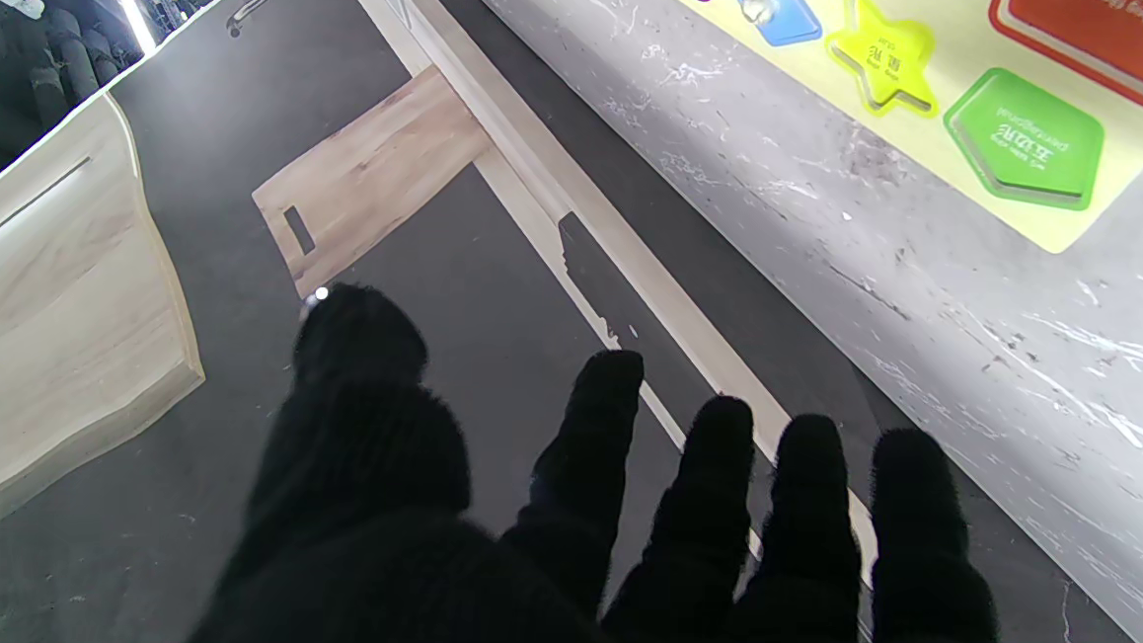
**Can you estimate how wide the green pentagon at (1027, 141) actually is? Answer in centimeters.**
4.6 centimeters

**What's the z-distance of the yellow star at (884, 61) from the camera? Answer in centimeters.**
18.6 centimeters

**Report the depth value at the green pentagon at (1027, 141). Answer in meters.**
0.161 meters

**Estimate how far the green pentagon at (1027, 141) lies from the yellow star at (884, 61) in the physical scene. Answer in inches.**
2.1 inches

